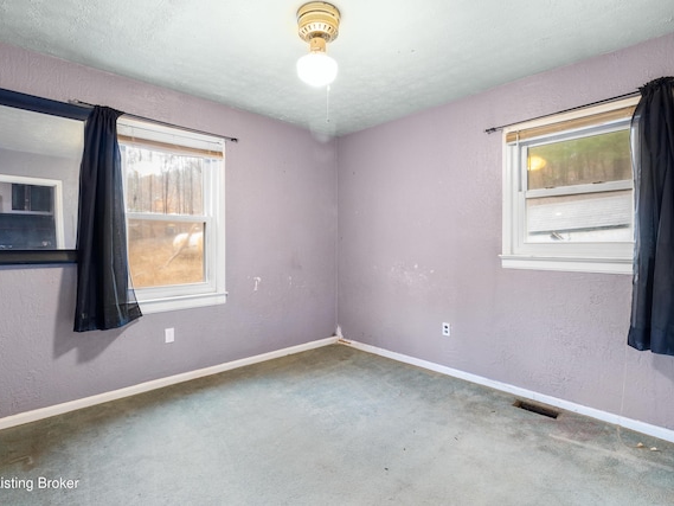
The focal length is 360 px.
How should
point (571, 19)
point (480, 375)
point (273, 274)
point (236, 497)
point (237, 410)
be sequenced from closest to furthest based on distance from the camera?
point (236, 497)
point (571, 19)
point (237, 410)
point (480, 375)
point (273, 274)

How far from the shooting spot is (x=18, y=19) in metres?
1.88

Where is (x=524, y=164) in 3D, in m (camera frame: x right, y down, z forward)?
(1.41, -0.67, 2.80)

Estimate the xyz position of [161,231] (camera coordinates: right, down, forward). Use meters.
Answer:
(-1.42, -0.17, 2.89)

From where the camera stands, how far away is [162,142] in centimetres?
277

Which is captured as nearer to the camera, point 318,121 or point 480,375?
point 480,375

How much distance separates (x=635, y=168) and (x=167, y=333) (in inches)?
132

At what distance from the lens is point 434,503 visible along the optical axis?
5.29 ft

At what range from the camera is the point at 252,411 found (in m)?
2.41

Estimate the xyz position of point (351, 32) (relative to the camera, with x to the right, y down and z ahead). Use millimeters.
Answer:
(77, -1245, 2064)

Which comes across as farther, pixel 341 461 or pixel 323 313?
pixel 323 313

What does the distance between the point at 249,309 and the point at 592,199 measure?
2798 millimetres

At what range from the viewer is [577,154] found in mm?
2566

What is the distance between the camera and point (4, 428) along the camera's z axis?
2.14 metres

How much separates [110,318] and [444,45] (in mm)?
2745

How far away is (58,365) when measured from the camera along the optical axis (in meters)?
2.33

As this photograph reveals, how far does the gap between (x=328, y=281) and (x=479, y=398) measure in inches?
75.5

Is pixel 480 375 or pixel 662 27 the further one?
pixel 480 375

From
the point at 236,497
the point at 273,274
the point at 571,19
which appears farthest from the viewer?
the point at 273,274

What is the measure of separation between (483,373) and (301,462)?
173cm

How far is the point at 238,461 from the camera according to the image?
1880 millimetres

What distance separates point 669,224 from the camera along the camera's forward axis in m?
2.01

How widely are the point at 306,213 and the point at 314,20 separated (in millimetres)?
2114
